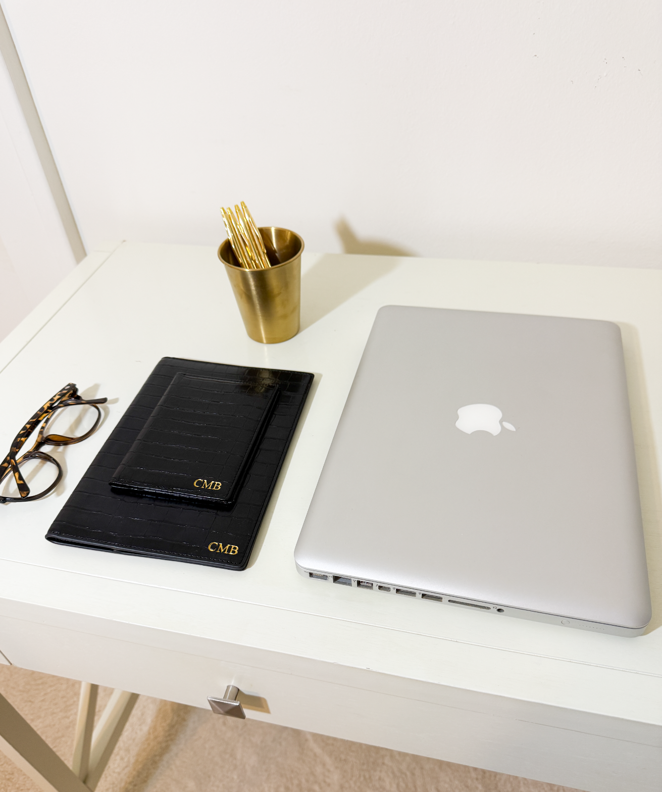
depth of the brass cup located at <268, 287> relative to the black croc leather folder located at <176, 514>, how much more
Use a full sentence.
Relative to the camera, the brass cup located at <268, 287> is deeper than the black croc leather folder located at <176, 514> by 0.093 metres.
distance from camera to the glasses lens located at <72, 421>? Use a full sentence.
The glasses lens located at <72, 421> sits 0.642 metres from the camera.
Depth to the closed laptop located at <488, 471>, please. Use a full sentence.
Measured from the camera, the closed laptop located at <488, 471> is 0.541 metres away.
how far away is the apple logo located at <481, 419> from the camera in this shot
Use a full sentence.
The z-distance from the camera to the apple logo located at <481, 419> is 0.575 metres.
Find the depth of point <384, 648>. Use a full sentence.
From the look of it, point <384, 648> is 0.494 metres from the camera.
